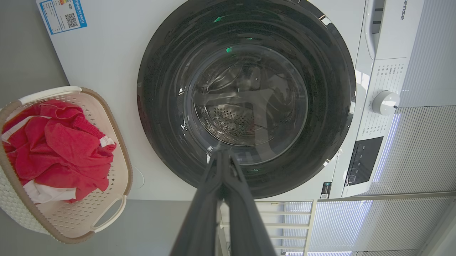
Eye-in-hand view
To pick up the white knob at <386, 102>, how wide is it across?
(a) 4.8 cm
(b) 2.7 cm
a
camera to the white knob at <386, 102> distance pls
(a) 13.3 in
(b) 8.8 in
a
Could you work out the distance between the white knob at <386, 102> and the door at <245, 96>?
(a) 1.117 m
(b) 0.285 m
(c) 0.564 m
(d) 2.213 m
b
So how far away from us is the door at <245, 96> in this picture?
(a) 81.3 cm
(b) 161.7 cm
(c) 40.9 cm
c
